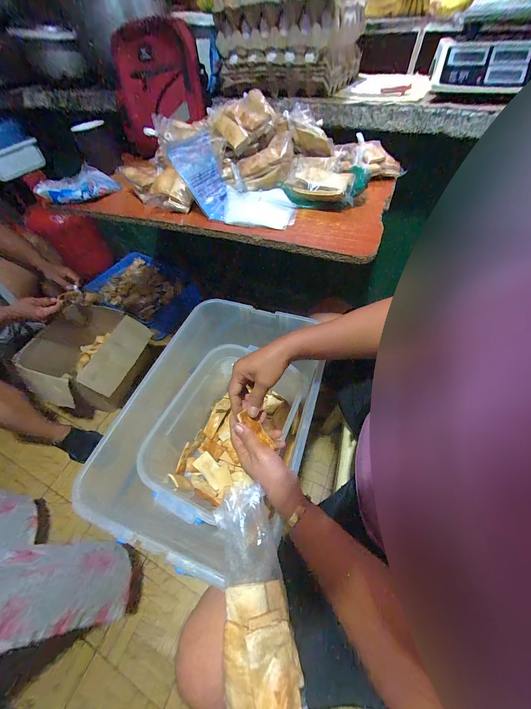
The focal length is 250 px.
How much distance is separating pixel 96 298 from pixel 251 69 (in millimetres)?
885

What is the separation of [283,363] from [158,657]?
85.1 cm

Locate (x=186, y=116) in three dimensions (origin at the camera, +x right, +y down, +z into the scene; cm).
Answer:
(-19.6, -58.9, 61.9)

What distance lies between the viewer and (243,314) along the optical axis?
2.093 ft

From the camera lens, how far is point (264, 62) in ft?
1.89

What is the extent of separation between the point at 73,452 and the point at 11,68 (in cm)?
126.5

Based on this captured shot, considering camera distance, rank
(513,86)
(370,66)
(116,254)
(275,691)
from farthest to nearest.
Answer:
(116,254)
(370,66)
(513,86)
(275,691)

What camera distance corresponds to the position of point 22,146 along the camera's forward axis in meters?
1.03

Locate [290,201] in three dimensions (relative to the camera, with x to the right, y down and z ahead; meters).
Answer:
(0.048, -0.288, 0.470)

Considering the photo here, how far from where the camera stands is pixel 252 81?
616mm

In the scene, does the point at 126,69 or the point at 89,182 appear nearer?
the point at 89,182

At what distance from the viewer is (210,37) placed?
577 millimetres

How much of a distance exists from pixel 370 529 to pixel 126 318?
1.00m

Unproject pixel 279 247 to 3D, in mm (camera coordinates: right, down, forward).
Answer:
(25, -186, 433)

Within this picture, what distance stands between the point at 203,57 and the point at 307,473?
3.864 feet

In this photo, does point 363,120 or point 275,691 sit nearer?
point 275,691

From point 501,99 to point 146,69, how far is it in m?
0.77

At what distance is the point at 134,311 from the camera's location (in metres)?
1.29

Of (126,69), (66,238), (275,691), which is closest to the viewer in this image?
(275,691)

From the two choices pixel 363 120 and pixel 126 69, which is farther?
pixel 126 69

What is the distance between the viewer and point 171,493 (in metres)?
0.42

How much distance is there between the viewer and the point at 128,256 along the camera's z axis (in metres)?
1.40

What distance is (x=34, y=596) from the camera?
0.41 meters
